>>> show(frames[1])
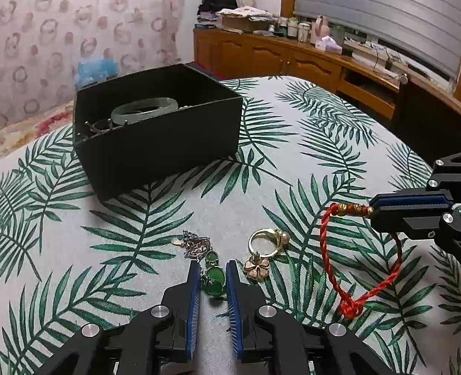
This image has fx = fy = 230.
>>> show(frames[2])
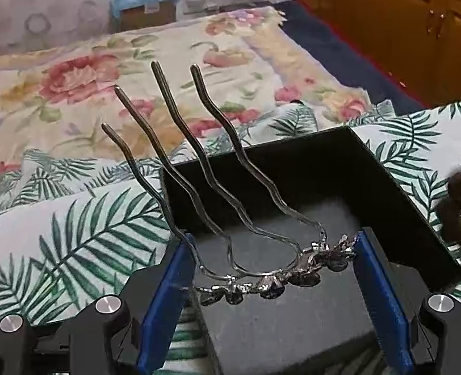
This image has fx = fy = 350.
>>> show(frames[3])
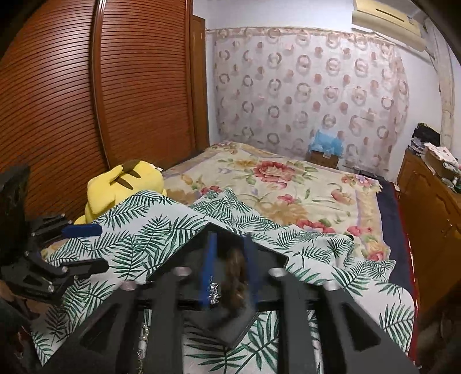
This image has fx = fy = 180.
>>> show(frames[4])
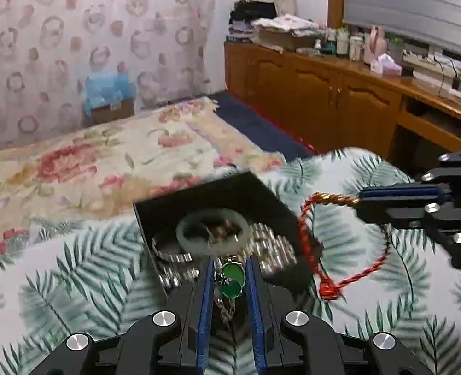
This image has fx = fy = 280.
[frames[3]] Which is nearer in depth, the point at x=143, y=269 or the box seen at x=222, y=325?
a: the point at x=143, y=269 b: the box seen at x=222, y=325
b: the box seen at x=222, y=325
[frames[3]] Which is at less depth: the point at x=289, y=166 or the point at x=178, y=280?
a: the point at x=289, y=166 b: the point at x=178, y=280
b: the point at x=178, y=280
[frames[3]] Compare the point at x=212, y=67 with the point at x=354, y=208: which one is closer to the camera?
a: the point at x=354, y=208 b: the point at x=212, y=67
a: the point at x=354, y=208
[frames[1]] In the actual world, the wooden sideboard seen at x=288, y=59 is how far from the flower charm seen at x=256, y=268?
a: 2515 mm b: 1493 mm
b: 1493 mm
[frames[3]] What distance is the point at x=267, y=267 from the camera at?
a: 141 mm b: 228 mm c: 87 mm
c: 87 mm
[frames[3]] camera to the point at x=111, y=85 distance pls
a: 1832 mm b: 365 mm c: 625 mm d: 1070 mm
c: 625 mm
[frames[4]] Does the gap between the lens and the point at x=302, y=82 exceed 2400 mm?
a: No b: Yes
a: No
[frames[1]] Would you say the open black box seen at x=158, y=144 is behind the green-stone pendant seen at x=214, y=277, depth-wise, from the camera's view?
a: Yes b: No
a: Yes
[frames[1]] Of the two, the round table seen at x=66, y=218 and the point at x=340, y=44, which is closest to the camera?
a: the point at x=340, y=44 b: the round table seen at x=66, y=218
b: the round table seen at x=66, y=218
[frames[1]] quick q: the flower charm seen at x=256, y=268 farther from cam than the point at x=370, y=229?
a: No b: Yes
a: No
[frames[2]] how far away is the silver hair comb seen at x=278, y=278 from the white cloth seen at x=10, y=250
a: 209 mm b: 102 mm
a: 209 mm
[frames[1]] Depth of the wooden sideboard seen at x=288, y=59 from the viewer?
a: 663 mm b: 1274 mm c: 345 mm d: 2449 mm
b: 1274 mm
